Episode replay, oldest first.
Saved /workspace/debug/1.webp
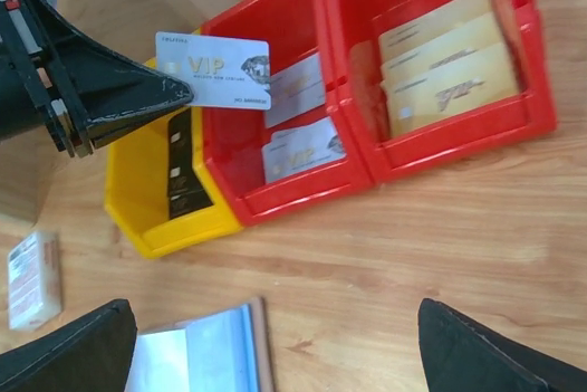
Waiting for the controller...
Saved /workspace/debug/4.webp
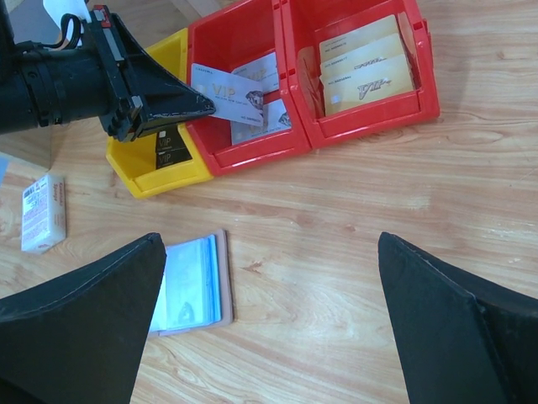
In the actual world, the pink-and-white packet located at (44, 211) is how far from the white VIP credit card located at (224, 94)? Roughly 35.8 cm
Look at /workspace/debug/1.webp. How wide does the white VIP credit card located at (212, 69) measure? Roughly 5.5 cm
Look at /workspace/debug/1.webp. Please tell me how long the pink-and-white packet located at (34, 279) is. Roughly 12.2 cm
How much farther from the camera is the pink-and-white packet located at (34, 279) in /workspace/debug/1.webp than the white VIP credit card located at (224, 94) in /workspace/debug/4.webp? 18.1 cm
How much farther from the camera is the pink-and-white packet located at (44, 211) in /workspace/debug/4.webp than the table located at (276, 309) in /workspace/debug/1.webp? 14.1 cm
